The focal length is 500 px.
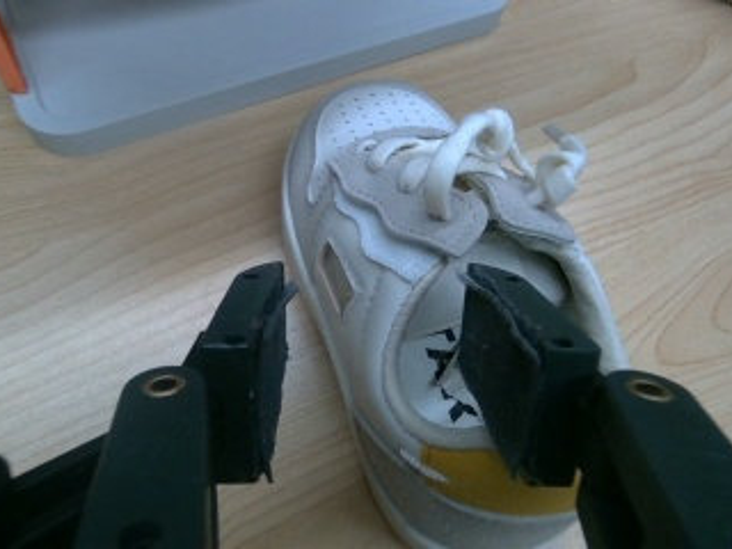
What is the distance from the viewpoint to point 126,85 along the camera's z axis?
20.2 centimetres

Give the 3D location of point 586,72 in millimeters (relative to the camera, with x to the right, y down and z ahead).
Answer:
(110, -102, 258)

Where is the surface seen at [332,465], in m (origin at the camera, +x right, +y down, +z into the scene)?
(-0.010, 0.058, 0.151)

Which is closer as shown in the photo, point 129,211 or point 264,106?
point 129,211

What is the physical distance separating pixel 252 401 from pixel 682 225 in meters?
0.209

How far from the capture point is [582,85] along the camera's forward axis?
9.91 inches

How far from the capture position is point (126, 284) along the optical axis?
169 mm

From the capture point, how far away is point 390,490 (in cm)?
11.5

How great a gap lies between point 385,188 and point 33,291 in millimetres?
130

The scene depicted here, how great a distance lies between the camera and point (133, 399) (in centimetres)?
6.4

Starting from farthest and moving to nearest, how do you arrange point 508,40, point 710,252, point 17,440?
1. point 508,40
2. point 710,252
3. point 17,440

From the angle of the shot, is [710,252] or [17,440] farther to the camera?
[710,252]

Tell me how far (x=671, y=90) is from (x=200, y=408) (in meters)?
0.283

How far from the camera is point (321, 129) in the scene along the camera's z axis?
16.1 centimetres

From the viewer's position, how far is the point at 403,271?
0.335 feet

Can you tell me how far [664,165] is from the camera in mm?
232

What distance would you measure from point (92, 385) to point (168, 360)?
0.95 inches
